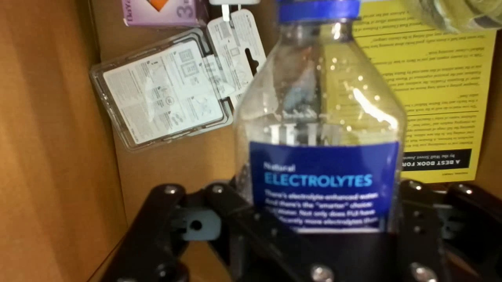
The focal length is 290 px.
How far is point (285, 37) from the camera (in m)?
0.111
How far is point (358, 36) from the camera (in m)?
0.245
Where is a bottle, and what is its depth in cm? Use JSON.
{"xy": [319, 125], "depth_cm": 9.7}
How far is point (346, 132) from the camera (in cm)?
9.5
